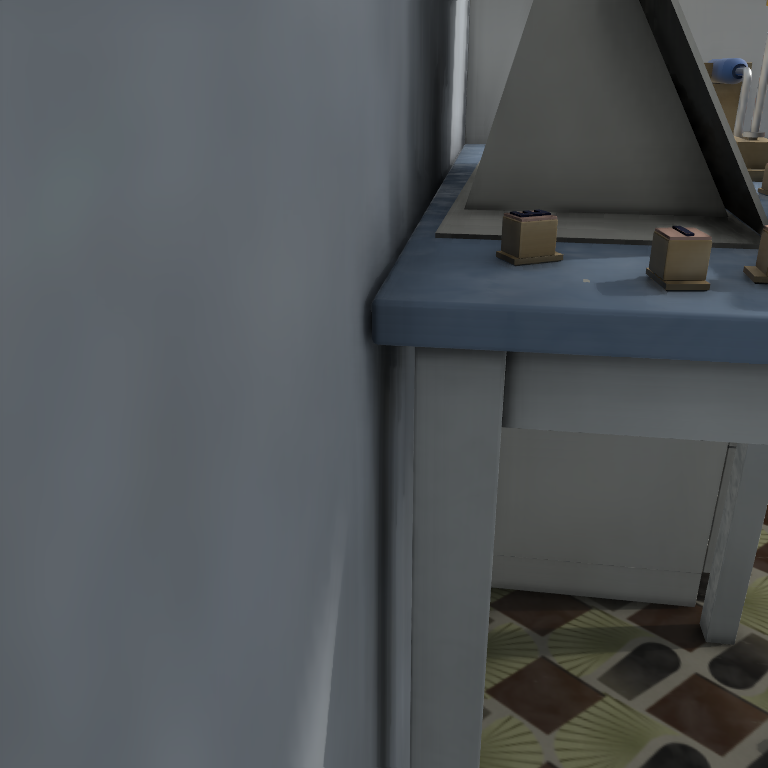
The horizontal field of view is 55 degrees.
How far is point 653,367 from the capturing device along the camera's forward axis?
0.353 m

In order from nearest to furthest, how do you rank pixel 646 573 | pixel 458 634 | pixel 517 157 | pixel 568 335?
pixel 568 335 < pixel 458 634 < pixel 517 157 < pixel 646 573

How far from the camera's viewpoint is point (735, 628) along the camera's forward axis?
115.3cm

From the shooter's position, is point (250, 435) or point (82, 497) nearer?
point (82, 497)

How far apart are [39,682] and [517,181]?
46.4 centimetres

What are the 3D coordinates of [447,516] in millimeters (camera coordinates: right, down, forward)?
(34, 70, 389)

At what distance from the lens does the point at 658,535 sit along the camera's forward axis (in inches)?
47.42

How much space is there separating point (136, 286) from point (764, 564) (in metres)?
1.479

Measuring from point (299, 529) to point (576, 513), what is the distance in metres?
1.045

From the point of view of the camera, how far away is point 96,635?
0.381ft

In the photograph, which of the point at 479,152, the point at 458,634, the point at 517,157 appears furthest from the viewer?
the point at 479,152

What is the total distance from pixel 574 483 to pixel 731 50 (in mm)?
652

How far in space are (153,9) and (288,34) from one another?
0.082 meters

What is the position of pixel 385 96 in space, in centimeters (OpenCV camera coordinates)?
(0.1, -14.0, 35.7)

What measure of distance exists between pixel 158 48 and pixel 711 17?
0.983m

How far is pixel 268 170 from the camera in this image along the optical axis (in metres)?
0.187

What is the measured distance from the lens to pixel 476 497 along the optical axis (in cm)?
38.2

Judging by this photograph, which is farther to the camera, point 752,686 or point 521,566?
point 521,566

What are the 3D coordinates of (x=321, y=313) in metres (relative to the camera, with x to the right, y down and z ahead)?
(-0.021, -0.024, 0.253)

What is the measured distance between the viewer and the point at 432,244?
432mm

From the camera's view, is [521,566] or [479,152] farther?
[521,566]

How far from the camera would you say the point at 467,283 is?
354 mm

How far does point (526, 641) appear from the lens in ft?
3.858
